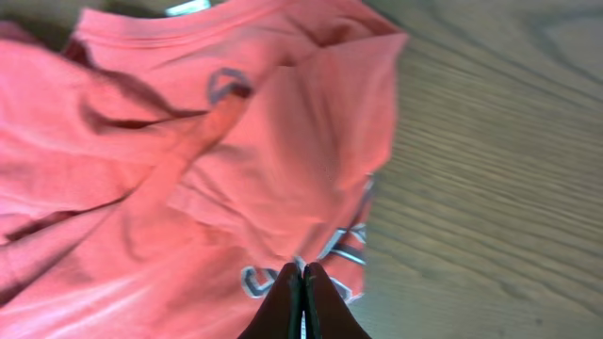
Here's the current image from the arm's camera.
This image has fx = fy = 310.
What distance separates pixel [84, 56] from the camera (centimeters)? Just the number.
24.8

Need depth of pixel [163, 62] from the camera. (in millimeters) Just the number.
252

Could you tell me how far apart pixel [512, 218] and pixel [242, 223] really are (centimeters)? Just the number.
24.8

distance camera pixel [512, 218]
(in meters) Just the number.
0.285

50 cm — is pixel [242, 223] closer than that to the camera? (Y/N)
Y

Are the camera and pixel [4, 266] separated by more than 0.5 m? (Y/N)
N

